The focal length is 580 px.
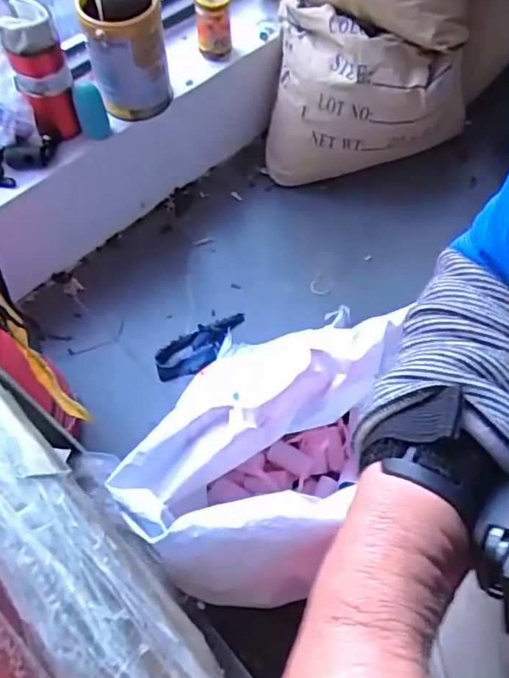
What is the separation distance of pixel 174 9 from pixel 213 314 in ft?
1.84

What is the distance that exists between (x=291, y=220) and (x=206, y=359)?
1.143ft

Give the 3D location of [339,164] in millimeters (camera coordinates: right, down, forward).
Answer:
(169, -345, 1140)

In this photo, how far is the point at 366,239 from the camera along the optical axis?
3.791 feet

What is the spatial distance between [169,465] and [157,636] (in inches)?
16.90

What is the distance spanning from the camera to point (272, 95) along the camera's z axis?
1124mm

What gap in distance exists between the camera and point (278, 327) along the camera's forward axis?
107.0cm

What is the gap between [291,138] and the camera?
3.686 feet

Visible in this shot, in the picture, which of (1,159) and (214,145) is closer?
(1,159)

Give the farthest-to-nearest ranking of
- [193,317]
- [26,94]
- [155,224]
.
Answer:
[155,224], [193,317], [26,94]

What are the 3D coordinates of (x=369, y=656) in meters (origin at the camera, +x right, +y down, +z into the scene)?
(0.032, 0.088, 0.160)

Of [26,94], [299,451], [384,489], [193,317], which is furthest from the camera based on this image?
[193,317]

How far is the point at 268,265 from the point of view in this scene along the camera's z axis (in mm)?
1127

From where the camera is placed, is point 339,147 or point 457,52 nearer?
point 457,52

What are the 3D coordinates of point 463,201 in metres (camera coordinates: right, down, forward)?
(0.435, -0.286, 1.195)

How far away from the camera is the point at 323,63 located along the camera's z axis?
1002mm

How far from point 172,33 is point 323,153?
0.36 meters

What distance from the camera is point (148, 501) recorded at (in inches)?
23.18

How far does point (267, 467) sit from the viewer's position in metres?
0.79

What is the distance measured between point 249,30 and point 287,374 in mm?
734

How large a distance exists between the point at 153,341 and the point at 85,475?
311 mm

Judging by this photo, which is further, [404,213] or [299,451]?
[404,213]

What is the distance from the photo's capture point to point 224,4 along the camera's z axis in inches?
39.31
